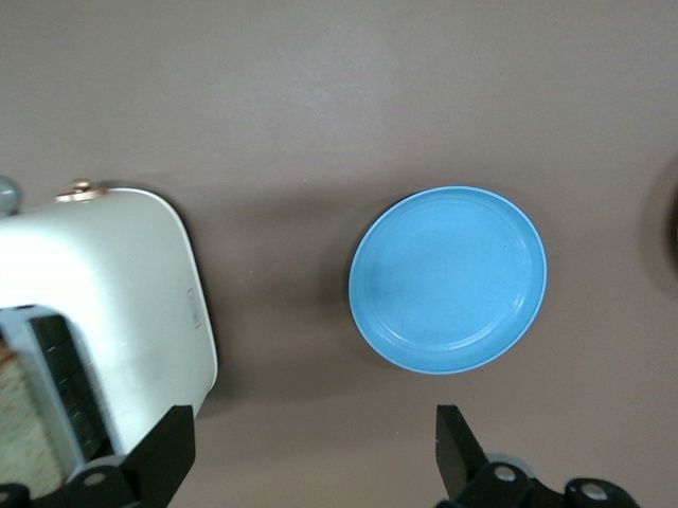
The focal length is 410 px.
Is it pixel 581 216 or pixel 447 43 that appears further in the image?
pixel 581 216

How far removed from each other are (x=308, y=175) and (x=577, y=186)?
26.9cm

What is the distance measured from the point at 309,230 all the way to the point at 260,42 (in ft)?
0.574

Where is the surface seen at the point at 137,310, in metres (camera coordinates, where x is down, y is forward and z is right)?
(0.037, 0.285, -0.143)

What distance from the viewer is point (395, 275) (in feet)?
1.382

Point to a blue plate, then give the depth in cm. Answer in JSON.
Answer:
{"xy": [448, 278], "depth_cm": 42.5}

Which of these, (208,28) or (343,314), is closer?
(208,28)

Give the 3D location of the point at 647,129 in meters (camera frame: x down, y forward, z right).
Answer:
(-0.126, 0.396, 0.297)

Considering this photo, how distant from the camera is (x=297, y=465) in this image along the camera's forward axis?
0.490 metres

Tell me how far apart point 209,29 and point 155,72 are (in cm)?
6.2

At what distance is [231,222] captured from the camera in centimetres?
40.5

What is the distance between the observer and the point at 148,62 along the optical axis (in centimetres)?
36.2

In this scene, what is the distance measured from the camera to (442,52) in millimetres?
369

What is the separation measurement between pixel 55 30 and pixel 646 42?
1.729 ft

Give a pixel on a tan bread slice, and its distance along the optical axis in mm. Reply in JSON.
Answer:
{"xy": [20, 439], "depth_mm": 262}

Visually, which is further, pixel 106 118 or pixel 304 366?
pixel 304 366

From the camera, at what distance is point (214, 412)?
46.4 centimetres

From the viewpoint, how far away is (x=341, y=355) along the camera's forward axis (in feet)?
1.478

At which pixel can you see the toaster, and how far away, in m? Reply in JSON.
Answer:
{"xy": [116, 307], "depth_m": 0.266}

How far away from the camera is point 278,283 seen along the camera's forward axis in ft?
1.393
